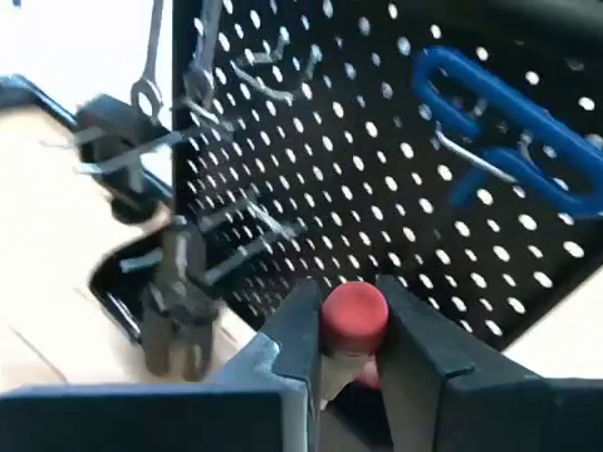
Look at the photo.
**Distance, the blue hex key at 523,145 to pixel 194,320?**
209 millimeters

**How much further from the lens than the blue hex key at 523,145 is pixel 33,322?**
225 millimeters

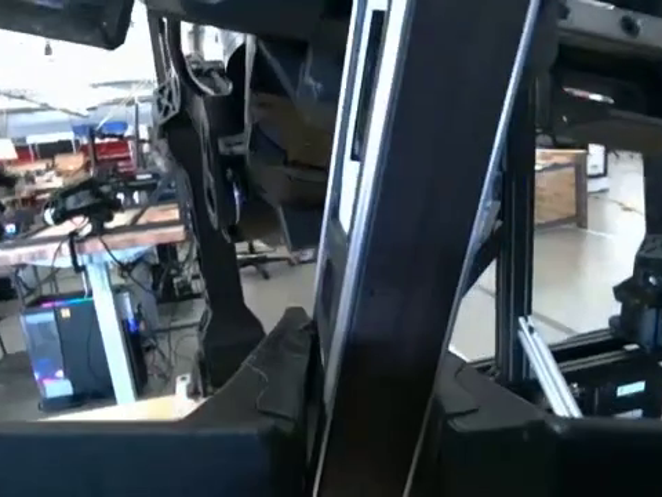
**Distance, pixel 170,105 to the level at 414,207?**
408 millimeters

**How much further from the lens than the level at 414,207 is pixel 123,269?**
1932 millimeters

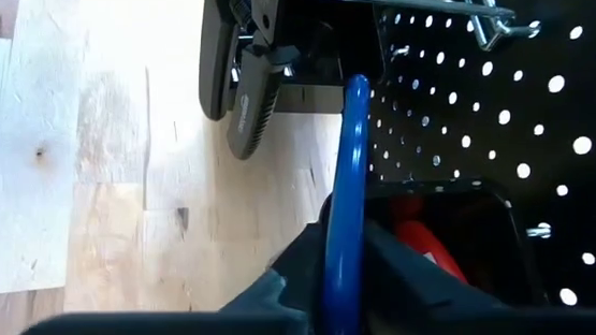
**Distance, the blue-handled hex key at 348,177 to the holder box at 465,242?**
80 millimeters

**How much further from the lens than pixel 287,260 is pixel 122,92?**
196 millimeters

